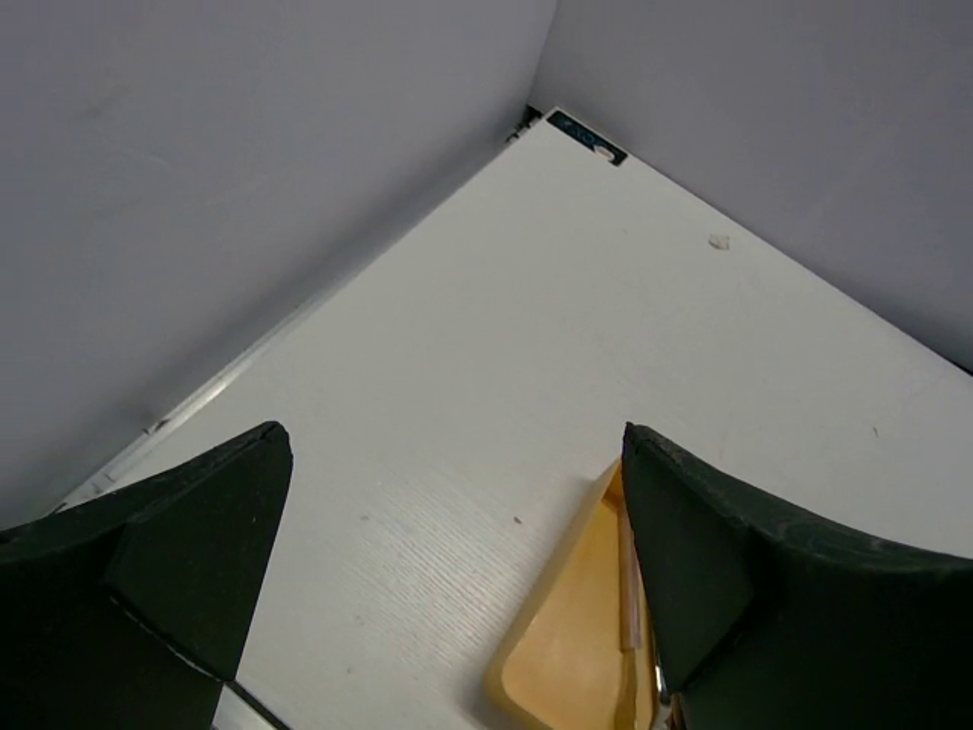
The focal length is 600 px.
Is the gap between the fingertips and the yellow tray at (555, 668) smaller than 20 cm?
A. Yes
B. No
B
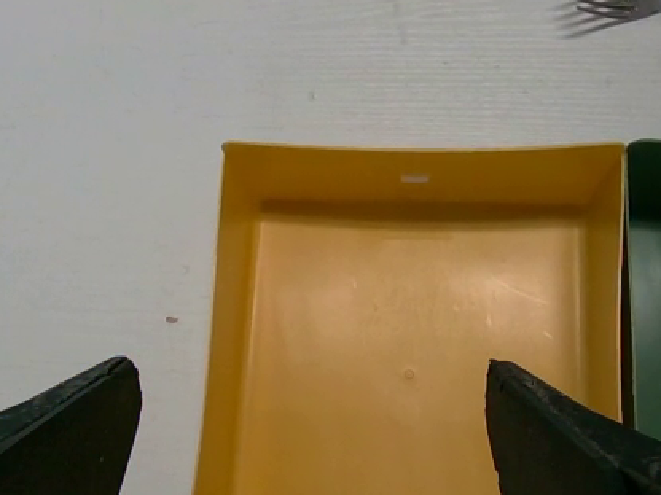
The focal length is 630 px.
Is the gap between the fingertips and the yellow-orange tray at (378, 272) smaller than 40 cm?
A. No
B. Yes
B
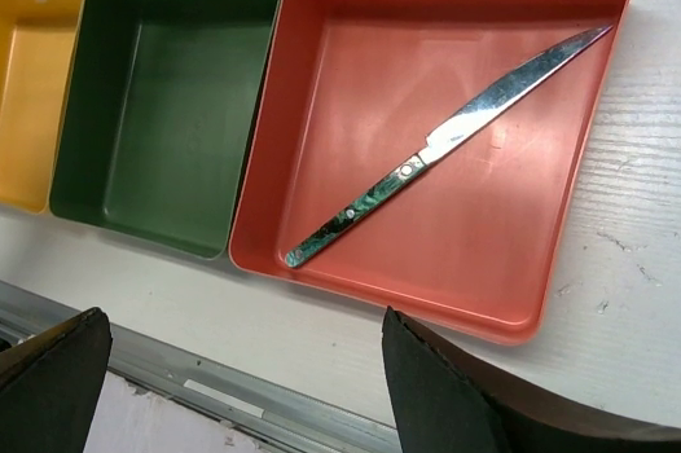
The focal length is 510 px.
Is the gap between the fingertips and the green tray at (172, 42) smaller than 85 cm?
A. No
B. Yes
B
